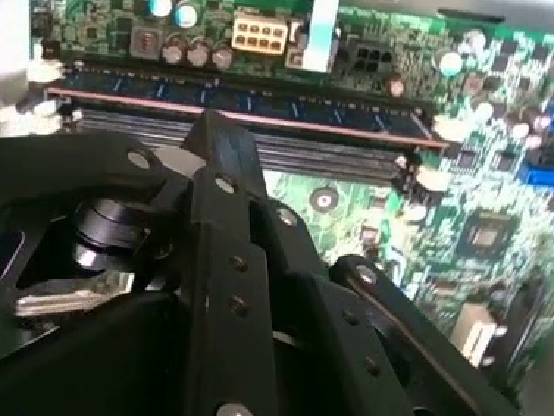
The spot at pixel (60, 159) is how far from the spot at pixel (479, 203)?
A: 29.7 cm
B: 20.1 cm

B

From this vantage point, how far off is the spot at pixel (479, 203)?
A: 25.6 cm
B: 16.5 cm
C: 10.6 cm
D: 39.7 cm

A

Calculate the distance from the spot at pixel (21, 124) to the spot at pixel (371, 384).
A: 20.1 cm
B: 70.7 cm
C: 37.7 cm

A

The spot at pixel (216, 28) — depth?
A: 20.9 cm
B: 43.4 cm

A

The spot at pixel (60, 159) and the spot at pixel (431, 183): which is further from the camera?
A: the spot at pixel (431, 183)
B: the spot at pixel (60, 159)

A

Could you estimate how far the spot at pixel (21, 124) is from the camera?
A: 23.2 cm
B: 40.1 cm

A

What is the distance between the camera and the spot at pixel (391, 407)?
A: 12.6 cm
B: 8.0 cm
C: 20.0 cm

B

